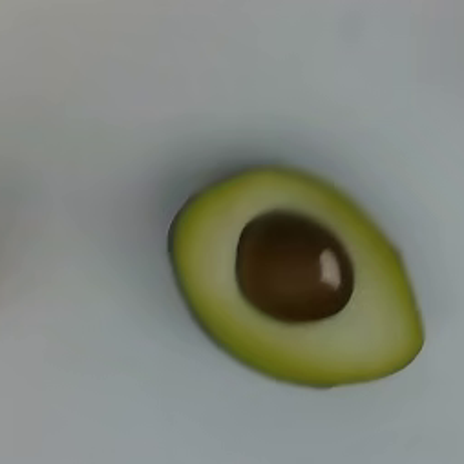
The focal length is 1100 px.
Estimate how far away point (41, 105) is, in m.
0.368
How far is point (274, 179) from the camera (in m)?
0.324
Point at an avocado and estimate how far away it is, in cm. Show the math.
Pixel: (295, 282)
Edge pixels: (243, 172), (342, 384)
Apparent size = √((342 - 243)² + (384 - 172)²) = 234 px
True size ≈ 7.1 cm
Depth = focal length × true size / apparent size = 1100 × 7.1 / 234 = 33.4 cm
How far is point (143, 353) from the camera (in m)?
0.385
